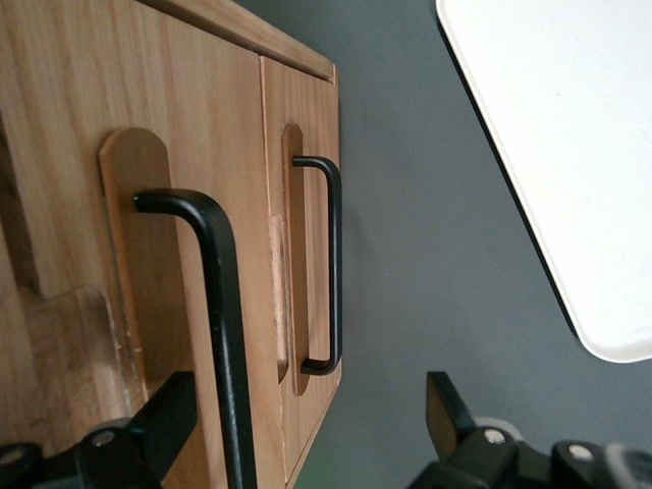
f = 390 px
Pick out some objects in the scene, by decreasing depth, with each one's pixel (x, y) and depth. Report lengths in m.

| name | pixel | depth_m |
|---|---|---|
| white tray | [561, 90] | 0.325 |
| wooden cabinet | [218, 86] | 0.187 |

